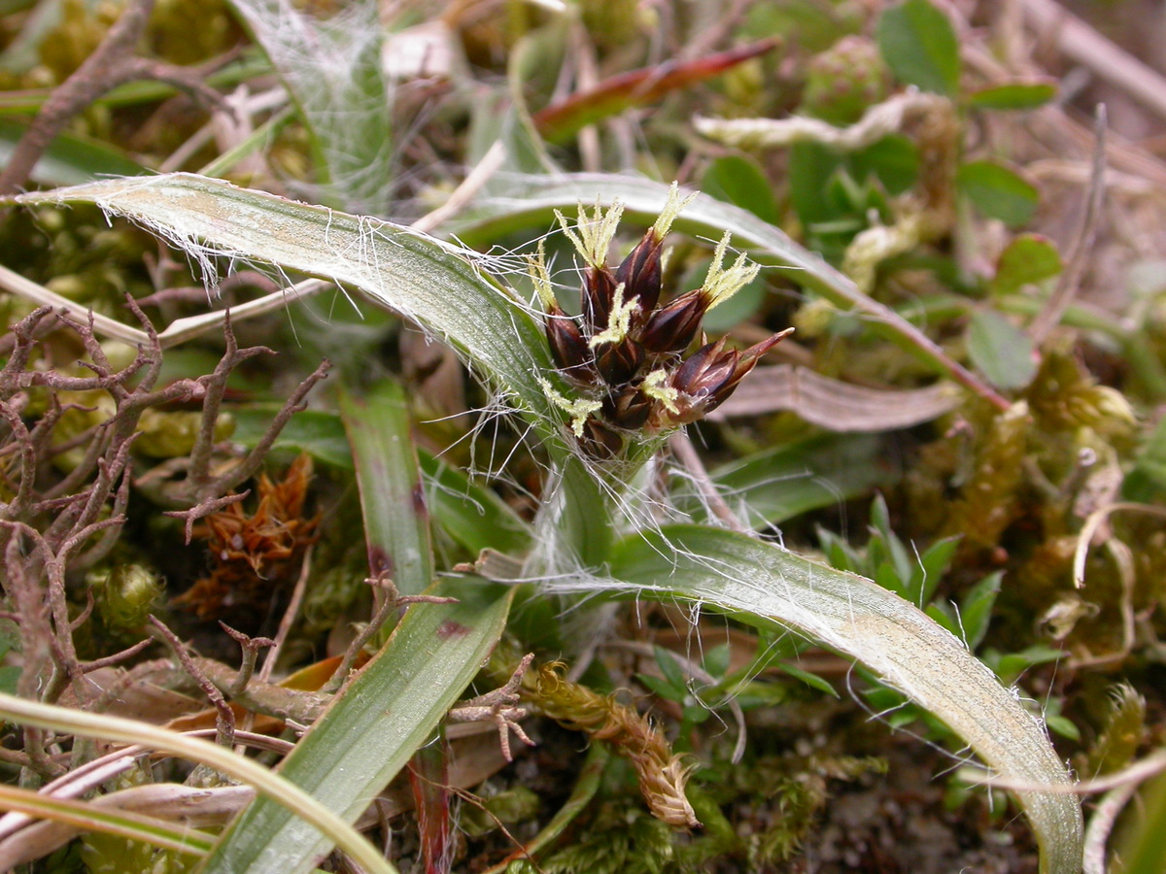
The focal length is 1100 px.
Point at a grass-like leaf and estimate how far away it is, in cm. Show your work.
Position in the image: (351, 262)
Edge pixels: (19, 197), (547, 351)
Span in pixels = √((547 - 19)² + (351 - 197)²) = 550 px
Physical span ≈ 2.0 cm
Depth = focal length · physical span / span in pixels = 1100 · 2.0 / 550 = 4.0 cm
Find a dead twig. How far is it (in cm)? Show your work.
Position in the image: (1078, 244)
Edge pixels: (1040, 344), (1103, 104)
Span in pixels = √((1103 - 1040)² + (344 - 104)²) = 248 px
Physical span ≈ 1.3 cm
Depth = focal length · physical span / span in pixels = 1100 · 1.3 / 248 = 5.8 cm
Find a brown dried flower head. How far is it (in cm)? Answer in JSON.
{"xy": [640, 334], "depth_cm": 3.9}
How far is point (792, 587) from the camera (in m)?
0.041
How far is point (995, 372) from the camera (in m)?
0.056
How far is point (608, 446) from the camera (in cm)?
4.0
